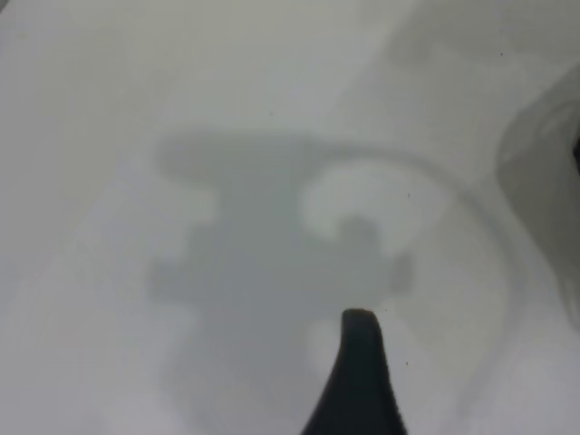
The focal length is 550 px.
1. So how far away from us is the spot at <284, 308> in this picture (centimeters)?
35.6 centimeters.
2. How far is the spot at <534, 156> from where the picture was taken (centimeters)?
34.9 centimeters.
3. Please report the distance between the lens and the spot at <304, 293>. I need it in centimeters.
35.6 centimeters.
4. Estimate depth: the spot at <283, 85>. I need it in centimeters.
34.7 centimeters.
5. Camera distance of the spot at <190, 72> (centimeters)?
34.7 centimeters.
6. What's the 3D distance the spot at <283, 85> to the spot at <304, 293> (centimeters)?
13.2 centimeters.
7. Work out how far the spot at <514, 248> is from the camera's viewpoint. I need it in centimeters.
35.4 centimeters.
